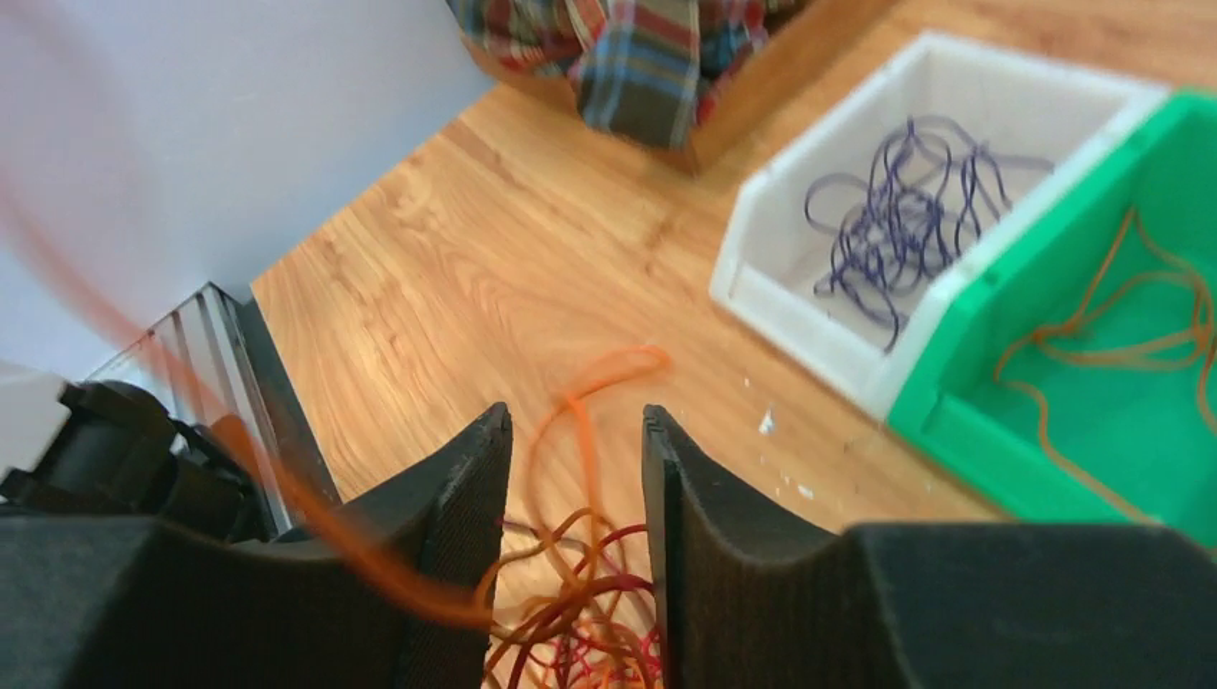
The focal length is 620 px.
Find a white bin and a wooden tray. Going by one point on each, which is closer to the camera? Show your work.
White bin: pixel (1045, 108), depth ~ 30.1 cm
Wooden tray: pixel (821, 27), depth ~ 44.9 cm
Depths: 30.1 < 44.9
Answer: white bin
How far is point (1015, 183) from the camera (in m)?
0.343
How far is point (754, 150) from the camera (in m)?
0.450
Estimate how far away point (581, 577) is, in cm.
32.1
